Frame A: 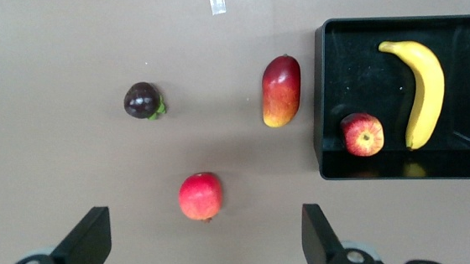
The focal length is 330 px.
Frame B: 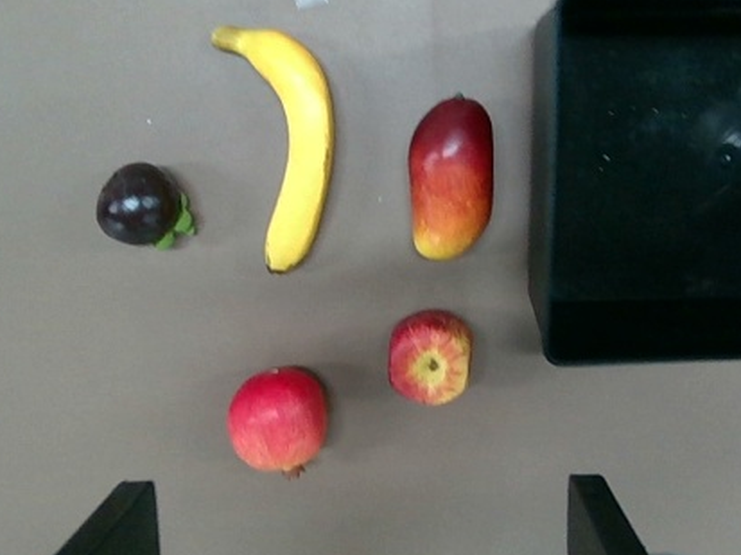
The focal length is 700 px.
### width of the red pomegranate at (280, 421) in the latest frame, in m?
0.078

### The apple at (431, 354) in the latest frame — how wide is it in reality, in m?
0.062

